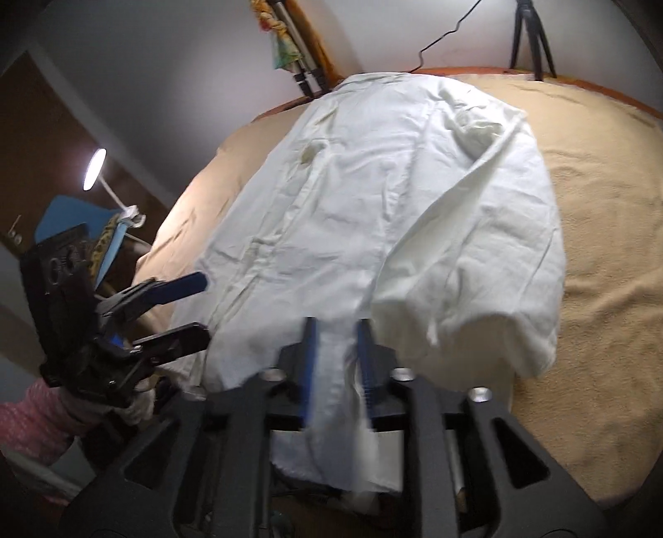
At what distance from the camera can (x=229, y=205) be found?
1.274ft

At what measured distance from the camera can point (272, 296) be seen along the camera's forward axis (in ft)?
0.75

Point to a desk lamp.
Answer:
(93, 169)

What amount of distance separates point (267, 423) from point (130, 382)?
100 millimetres

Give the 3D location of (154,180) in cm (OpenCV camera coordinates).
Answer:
(-126.7, -57.0, 141.9)

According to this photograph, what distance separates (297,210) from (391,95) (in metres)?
0.26

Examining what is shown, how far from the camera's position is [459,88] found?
0.901 ft

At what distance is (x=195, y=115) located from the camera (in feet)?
2.56

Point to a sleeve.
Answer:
(497,257)

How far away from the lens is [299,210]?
285 millimetres

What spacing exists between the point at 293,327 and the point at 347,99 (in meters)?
0.40

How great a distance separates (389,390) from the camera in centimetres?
7.5

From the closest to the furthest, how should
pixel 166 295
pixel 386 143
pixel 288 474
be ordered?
pixel 288 474
pixel 166 295
pixel 386 143

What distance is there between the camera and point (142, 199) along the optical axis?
137.7 centimetres

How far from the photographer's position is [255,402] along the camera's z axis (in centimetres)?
6.6

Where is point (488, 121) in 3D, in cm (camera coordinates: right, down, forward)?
(16.0, -14.3, 19.8)

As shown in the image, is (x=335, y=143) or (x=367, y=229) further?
(x=335, y=143)

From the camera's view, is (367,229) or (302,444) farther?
(367,229)

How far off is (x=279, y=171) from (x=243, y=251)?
0.14m
